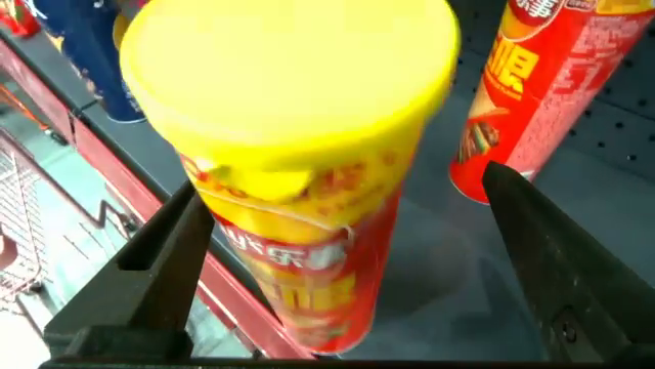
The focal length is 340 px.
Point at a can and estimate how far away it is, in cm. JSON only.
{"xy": [565, 41], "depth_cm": 16.8}
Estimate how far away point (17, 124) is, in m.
1.820
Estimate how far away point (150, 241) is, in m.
0.087
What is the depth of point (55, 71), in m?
0.438
